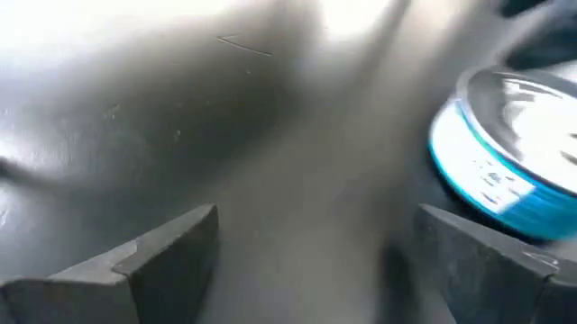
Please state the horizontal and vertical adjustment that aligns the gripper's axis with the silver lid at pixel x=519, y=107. right: 0.090 meters and up: 0.036 meters
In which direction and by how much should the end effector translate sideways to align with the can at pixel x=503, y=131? right: 0.074 meters
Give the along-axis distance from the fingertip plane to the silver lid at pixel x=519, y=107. 0.032 meters
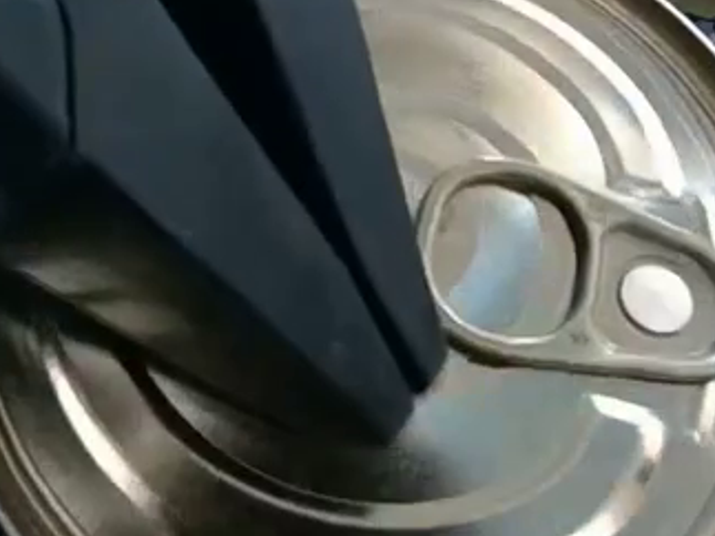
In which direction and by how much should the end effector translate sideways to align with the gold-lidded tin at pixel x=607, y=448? right: 0.019 meters
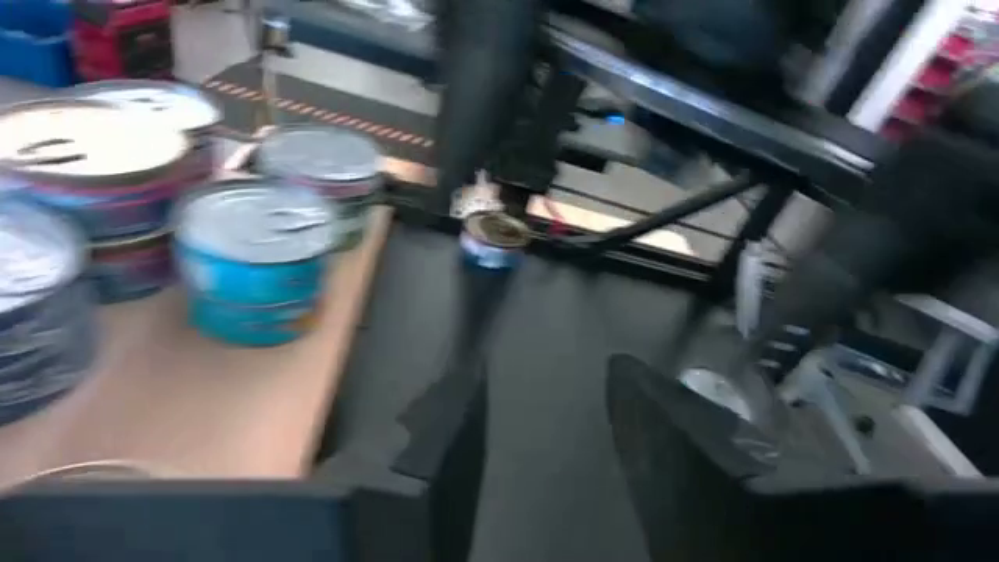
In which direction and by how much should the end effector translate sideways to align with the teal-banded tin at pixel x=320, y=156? left: 0.145 meters
